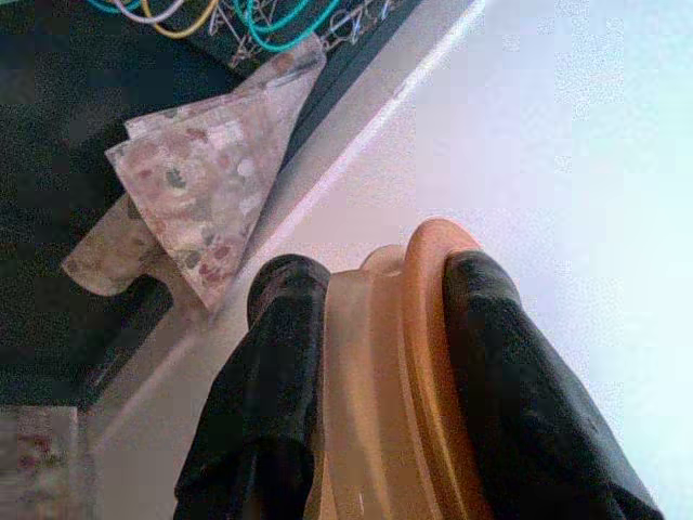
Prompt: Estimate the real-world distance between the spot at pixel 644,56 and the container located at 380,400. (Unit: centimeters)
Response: 44.8 centimeters

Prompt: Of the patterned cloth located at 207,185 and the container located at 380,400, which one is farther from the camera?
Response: the patterned cloth

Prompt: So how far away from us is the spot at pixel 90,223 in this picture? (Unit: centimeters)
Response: 57.8 centimeters

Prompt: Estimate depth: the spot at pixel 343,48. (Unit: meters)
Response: 0.574 meters

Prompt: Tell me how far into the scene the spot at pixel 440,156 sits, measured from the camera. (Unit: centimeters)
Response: 49.8 centimeters

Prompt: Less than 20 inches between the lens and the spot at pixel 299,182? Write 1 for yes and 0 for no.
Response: 0

